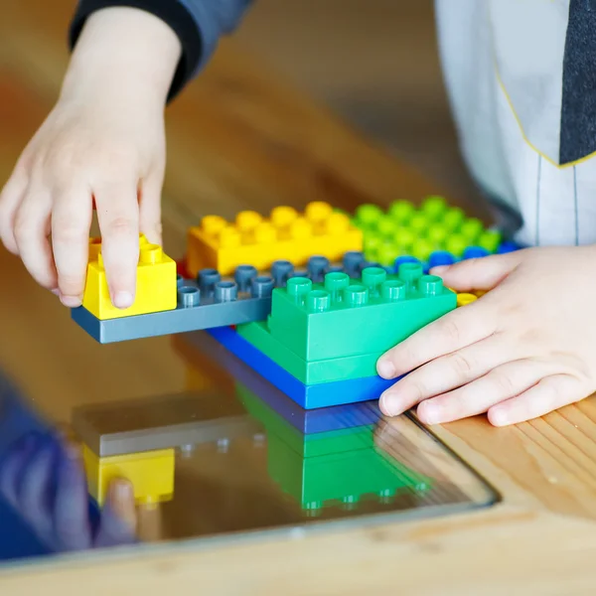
Prompt: Depth reading at the yellow building block at (270, 238)?
Response: It's about 66.4 cm away.

Prompt: What is the distance between the camera and the green building block at (357, 311)?
Response: Approximately 59.2 cm.

Prompt: Does the blue building block at (213, 300) appear deeper in the image than the spot at (484, 4)? Yes or no?
Response: No.

Prompt: Is the separation between the spot at (402, 412) and the camera under 40 cm? Yes or no?
Response: No.

Prompt: I want to know how far the spot at (285, 353) is from the camera.
Response: 60.1 cm or so.

Prompt: what depth is the spot at (36, 379) at
Response: Somewhere near 60.9 cm.

